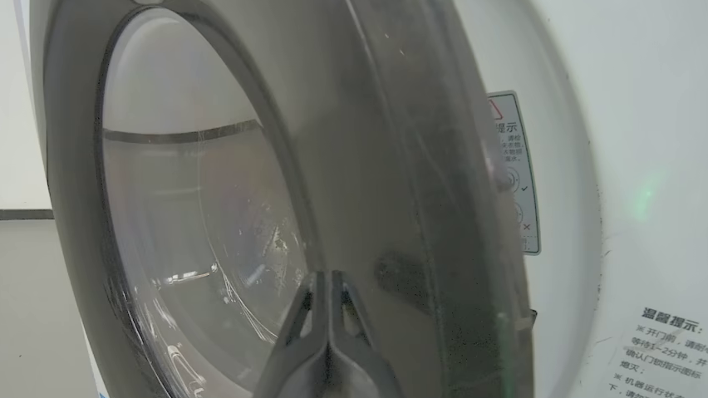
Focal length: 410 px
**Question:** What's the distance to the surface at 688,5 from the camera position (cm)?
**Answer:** 15.0 cm

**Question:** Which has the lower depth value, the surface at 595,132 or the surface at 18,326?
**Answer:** The surface at 595,132

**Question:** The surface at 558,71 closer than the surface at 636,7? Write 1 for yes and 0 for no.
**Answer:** 0

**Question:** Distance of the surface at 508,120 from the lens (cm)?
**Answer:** 20.2 cm

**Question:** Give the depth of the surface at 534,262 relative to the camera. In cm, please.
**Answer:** 21.2 cm

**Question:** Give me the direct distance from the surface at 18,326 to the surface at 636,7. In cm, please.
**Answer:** 114.3 cm

